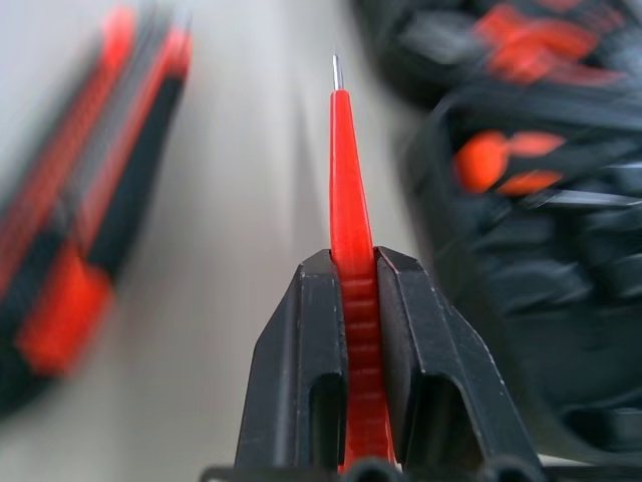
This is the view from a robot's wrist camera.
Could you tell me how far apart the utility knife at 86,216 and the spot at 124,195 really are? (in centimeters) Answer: 1.1cm
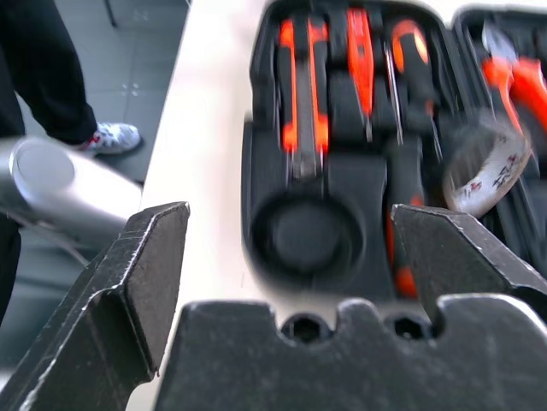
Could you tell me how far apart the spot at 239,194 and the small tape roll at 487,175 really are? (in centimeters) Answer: 13.6cm
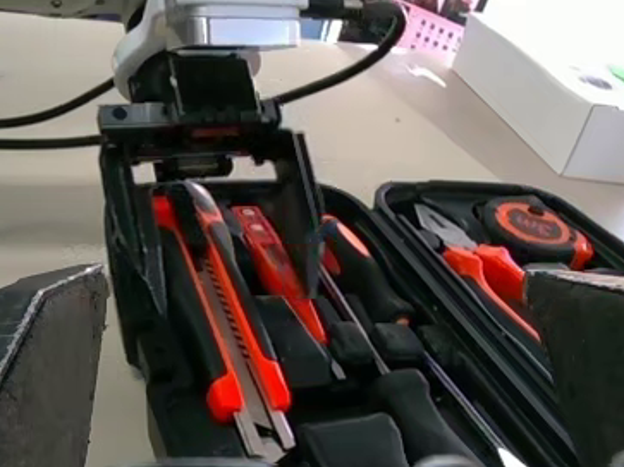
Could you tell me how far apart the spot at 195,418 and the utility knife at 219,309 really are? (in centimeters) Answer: 4.9cm
